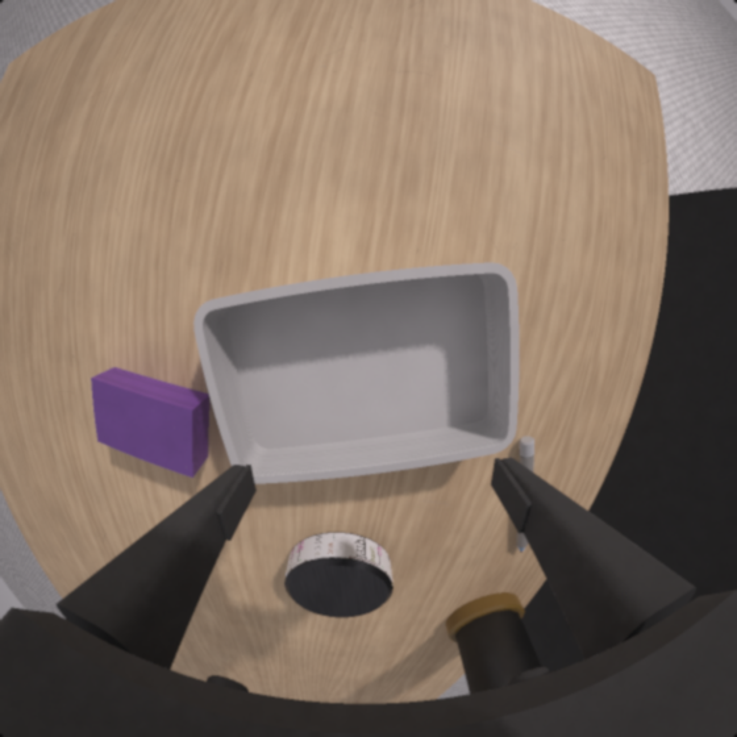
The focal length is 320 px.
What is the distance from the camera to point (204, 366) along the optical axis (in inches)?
5.98

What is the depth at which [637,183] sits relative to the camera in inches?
6.30

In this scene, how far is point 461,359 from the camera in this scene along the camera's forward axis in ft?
0.625

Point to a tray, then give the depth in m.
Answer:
(365, 371), 0.190 m

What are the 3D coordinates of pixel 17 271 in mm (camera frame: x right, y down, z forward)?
(-316, -87, 155)

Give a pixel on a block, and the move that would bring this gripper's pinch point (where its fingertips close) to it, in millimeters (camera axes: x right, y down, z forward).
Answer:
(152, 420), offset (-137, -5, 62)

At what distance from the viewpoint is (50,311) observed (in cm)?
16.9

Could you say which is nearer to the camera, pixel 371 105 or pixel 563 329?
pixel 371 105

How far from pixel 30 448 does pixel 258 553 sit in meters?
0.282

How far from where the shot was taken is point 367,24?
12.7 cm

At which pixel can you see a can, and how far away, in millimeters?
(338, 575), 198 millimeters

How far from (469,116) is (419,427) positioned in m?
0.203

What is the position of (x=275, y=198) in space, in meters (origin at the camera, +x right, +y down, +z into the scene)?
(-0.053, -0.098, 0.163)

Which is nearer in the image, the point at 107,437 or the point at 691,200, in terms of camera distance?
the point at 107,437

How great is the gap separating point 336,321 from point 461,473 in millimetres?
137

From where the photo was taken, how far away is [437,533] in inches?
9.16

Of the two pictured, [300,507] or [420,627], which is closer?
[300,507]

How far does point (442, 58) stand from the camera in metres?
0.137

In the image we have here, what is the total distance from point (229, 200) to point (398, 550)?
282mm

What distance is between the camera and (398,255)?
0.175m
